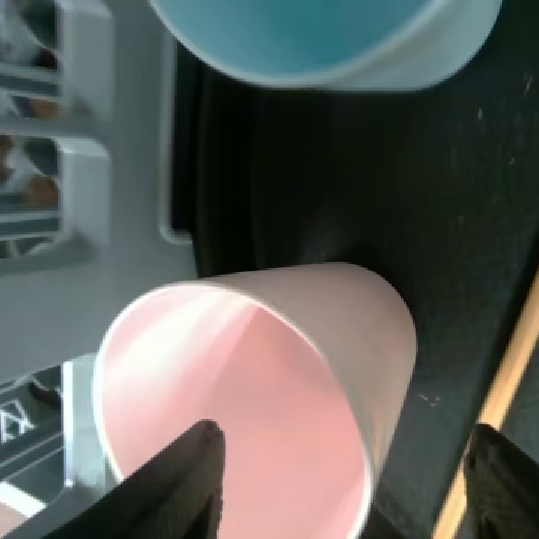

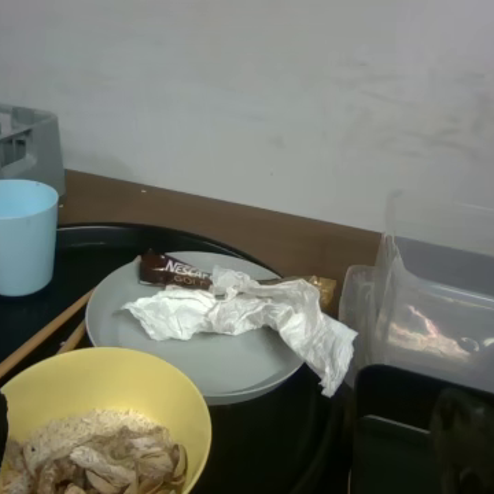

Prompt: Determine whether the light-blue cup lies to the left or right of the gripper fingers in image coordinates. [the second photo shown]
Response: Left

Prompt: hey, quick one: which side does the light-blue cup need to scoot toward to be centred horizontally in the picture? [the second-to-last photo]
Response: Left

